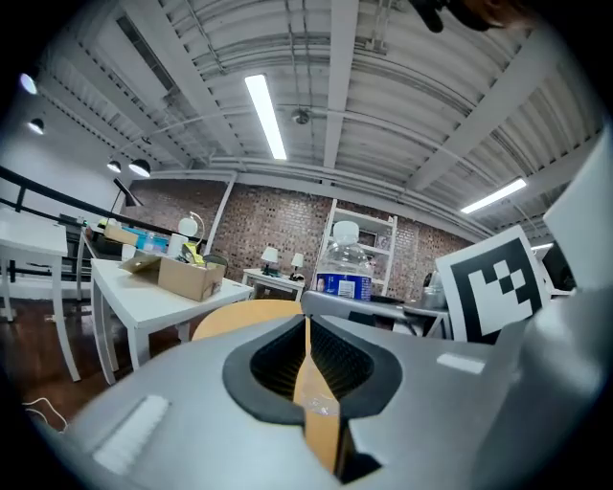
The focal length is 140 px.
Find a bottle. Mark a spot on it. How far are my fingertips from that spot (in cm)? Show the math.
Where the fingertips would meet: pixel (314, 309), depth ≈ 11.0 cm
Bottle: pixel (346, 269), depth ≈ 14.2 cm
Ahead = object depth - fingertip depth = 14.2 - 11.0 = 3.2 cm
Right of the fingertips ≈ 3.4 cm
Down from the fingertips ≈ -2.7 cm
Total distance = √(ahead² + right² + down²) = √(3.2² + 3.4² + (-2.7)²) = 5.4 cm
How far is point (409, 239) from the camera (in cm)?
243.2
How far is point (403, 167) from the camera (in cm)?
204.2
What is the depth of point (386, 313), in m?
0.086
